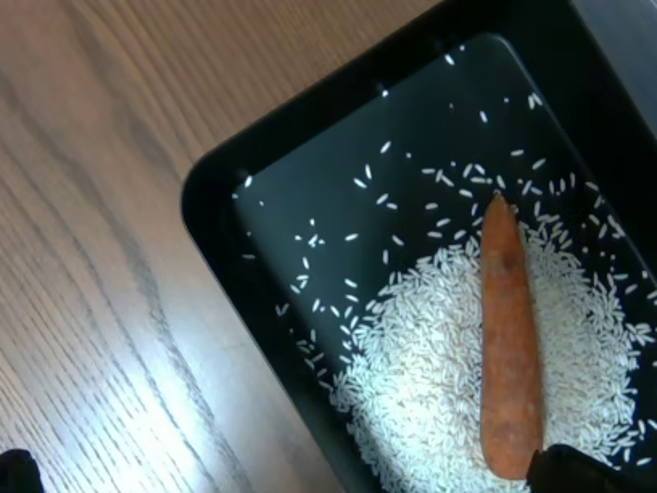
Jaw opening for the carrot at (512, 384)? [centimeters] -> The carrot at (512, 384): about 2.3 cm.
